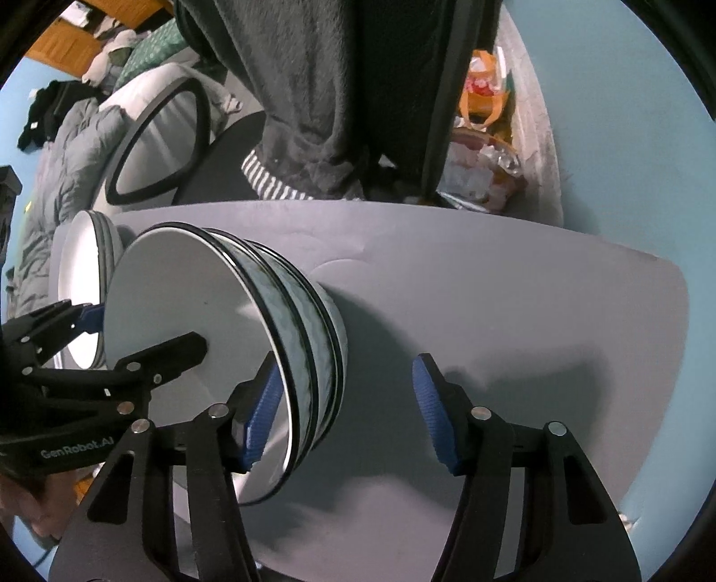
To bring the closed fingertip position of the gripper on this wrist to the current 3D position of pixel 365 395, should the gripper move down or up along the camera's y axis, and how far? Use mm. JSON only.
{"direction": "down", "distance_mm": 25}

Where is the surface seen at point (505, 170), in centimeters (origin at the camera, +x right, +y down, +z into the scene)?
(34.5, -26.1, 48.4)

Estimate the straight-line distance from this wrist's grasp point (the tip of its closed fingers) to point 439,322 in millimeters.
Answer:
55

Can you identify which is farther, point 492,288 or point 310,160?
point 310,160

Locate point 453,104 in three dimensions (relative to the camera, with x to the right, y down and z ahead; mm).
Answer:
(50, -88, 102)

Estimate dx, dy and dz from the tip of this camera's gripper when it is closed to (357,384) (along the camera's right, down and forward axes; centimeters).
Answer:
(0.6, 1.8, 2.7)

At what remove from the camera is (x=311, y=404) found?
0.259ft

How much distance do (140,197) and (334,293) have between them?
1.713ft

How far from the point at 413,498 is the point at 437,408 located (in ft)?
0.399

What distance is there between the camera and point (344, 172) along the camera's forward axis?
335mm

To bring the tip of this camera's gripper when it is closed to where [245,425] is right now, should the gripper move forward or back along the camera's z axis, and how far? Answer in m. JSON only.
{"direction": "back", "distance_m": 0.059}

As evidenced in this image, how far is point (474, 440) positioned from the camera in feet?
0.223

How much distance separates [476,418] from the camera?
0.238ft

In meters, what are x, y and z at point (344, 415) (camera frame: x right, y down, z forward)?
(-0.001, 0.077, 0.159)

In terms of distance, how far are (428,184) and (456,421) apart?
0.154 meters

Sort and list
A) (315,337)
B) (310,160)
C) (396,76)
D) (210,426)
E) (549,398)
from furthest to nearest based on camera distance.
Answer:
(310,160), (396,76), (549,398), (315,337), (210,426)

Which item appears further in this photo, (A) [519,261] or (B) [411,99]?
(B) [411,99]

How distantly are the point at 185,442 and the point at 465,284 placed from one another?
0.475 feet

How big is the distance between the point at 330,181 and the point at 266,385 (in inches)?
12.22

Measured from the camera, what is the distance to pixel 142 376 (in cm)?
8.7

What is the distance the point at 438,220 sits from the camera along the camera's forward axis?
142 mm

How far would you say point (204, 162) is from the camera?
0.447 m

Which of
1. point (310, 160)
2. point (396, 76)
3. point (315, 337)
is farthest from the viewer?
point (310, 160)

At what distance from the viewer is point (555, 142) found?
325mm

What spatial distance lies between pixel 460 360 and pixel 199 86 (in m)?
0.558

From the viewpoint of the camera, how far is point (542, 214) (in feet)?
1.361
